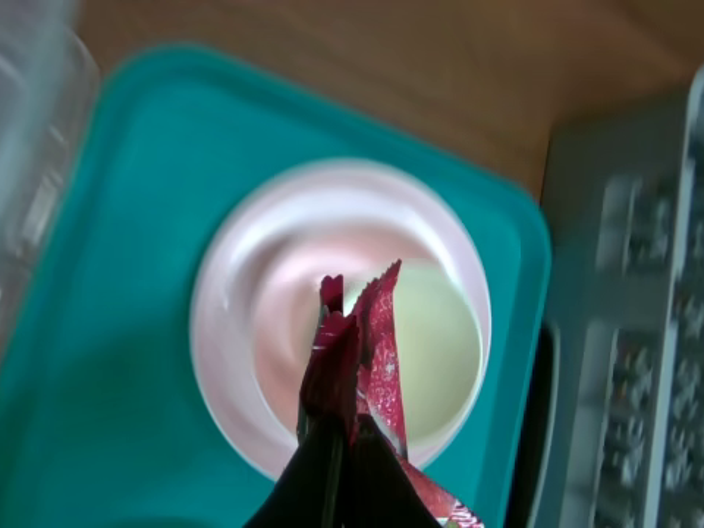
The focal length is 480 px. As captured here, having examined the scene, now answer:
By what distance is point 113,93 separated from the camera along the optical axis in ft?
0.761

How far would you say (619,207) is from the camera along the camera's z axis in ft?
1.017

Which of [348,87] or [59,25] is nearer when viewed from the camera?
[59,25]

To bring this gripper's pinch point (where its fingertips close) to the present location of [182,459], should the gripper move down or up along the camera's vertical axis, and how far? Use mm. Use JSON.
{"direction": "down", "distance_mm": 69}

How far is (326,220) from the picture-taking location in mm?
277

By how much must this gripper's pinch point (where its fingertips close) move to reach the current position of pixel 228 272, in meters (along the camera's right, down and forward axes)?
(-0.063, -0.030, 0.153)

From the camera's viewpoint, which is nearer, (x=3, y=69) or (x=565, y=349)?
(x=3, y=69)

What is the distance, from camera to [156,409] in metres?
0.244

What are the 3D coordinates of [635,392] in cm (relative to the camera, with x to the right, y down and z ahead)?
(16.2, 7.3, 27.2)

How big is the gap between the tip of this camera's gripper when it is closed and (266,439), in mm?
168

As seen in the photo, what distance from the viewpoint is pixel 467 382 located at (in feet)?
0.692

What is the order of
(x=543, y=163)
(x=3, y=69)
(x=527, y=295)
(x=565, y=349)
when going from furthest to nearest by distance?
(x=543, y=163)
(x=527, y=295)
(x=565, y=349)
(x=3, y=69)

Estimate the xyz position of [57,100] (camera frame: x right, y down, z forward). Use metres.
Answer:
(-0.145, -0.081, 0.231)

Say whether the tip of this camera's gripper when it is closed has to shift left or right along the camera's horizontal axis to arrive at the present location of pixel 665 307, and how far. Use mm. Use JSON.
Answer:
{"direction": "right", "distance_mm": 179}

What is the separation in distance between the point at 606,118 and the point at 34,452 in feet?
1.303

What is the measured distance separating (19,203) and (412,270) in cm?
18.8

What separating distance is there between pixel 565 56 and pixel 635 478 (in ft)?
1.021

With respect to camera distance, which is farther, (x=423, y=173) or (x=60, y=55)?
(x=423, y=173)

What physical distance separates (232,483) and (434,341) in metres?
0.143

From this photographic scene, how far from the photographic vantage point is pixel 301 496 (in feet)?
0.200

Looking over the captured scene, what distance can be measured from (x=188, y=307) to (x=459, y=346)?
5.59 inches

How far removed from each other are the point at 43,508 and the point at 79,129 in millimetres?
182

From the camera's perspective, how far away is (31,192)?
22.6 cm

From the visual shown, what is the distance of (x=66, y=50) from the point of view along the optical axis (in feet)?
0.761

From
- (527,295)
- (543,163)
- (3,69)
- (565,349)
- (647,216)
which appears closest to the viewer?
(3,69)

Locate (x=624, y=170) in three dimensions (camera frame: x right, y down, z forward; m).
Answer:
(0.179, -0.061, 0.313)

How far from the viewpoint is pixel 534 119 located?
368 millimetres
